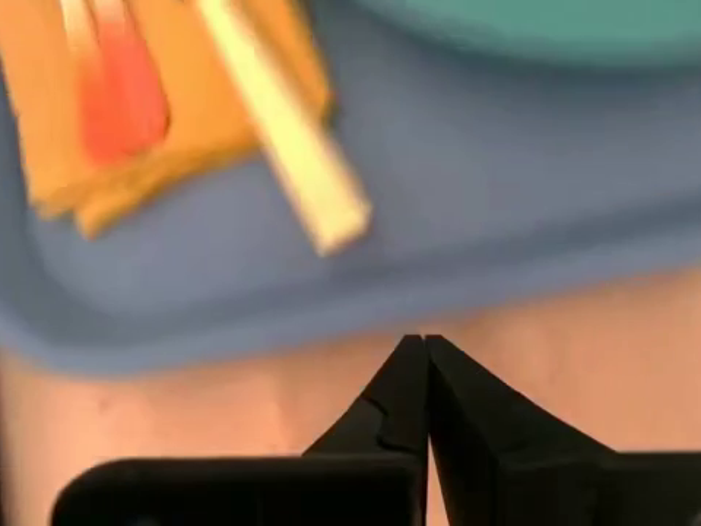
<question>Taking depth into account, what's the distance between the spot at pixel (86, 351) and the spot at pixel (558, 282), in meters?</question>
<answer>0.147 m.</answer>
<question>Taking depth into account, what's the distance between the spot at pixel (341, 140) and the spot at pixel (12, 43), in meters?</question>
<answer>0.130 m.</answer>
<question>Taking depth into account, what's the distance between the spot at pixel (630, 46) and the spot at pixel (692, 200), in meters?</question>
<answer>0.054 m.</answer>
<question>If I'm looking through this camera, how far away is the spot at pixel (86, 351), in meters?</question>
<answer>0.155 m.</answer>
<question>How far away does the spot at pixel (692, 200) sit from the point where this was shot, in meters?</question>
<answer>0.143 m.</answer>
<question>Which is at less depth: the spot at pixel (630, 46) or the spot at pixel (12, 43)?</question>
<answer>The spot at pixel (630, 46).</answer>
